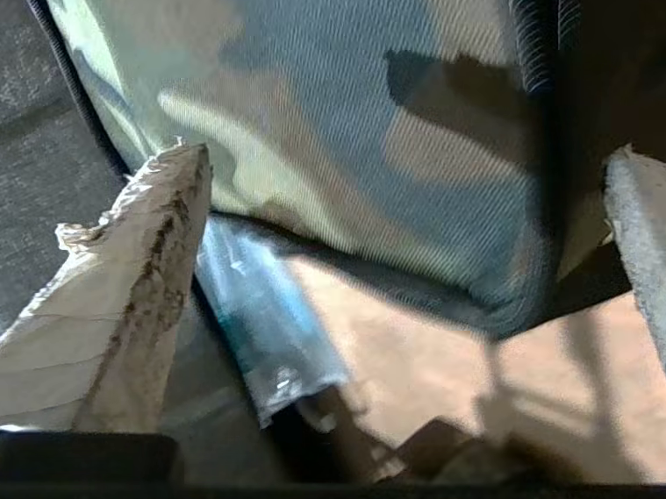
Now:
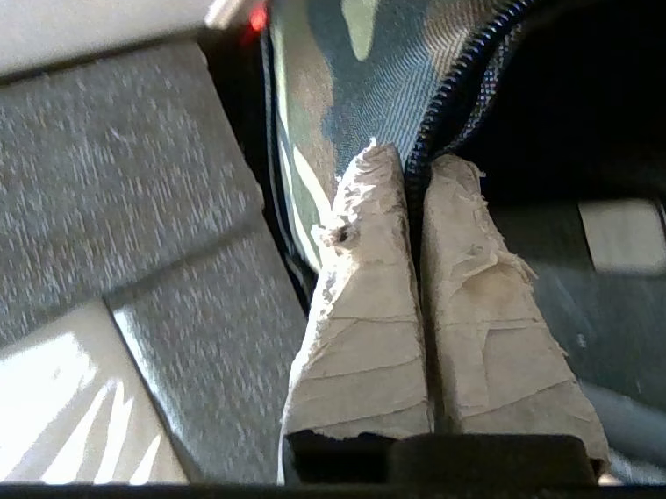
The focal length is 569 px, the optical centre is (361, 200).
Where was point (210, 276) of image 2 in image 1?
[16, 159]
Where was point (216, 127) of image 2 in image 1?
out of view
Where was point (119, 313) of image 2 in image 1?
out of view
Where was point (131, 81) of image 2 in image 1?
out of view
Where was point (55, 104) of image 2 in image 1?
out of view
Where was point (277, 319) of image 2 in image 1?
[104, 205]
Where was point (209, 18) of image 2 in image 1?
out of view
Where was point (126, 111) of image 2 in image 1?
out of view
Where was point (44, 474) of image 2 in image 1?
out of view
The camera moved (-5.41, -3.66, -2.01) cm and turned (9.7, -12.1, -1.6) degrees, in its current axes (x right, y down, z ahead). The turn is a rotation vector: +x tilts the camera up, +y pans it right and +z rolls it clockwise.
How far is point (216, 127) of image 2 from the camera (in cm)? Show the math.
Same point in image 1: out of view, so can't triangulate
Depth by eye ≈ 68.9 cm
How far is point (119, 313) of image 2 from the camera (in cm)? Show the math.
Same point in image 1: out of view, so can't triangulate
Depth by eye ≈ 65.5 cm
